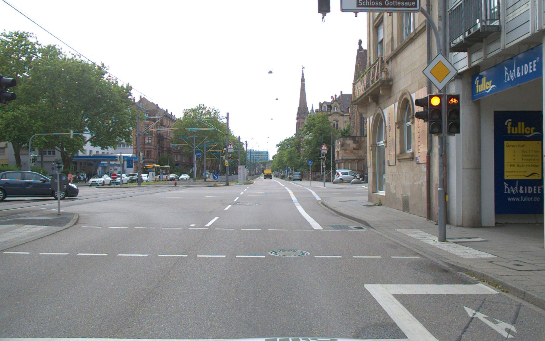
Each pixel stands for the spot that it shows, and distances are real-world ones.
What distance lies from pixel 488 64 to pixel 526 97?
137cm

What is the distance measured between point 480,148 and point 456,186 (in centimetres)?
115

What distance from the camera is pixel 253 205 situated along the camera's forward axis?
2173 centimetres

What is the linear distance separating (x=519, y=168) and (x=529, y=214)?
131 cm

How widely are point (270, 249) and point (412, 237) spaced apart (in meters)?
3.73

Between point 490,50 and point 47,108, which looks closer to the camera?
point 490,50

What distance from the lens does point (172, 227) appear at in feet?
40.3

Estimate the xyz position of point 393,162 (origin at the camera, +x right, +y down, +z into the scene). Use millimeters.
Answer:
(4483, -187, 17675)

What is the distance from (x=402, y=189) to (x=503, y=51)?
675 centimetres

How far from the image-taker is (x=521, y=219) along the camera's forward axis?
12.7m

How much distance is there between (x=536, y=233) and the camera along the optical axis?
1058 centimetres

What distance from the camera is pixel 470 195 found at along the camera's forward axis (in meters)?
12.1

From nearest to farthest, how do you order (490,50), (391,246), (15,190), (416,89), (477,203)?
(391,246)
(490,50)
(477,203)
(416,89)
(15,190)

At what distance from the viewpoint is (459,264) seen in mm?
7388

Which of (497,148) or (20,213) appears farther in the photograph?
(20,213)

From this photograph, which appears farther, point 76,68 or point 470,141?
point 76,68

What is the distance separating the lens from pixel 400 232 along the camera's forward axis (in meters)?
11.6

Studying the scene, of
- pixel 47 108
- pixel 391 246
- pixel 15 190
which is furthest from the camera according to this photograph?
pixel 47 108

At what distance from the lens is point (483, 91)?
11.5 meters

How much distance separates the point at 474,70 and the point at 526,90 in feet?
5.15

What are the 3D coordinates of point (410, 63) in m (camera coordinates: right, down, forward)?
(4.52, -3.36, 15.52)

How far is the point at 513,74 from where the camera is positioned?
10108mm

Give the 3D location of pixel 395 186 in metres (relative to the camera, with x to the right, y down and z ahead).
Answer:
(4.50, 0.68, 17.32)
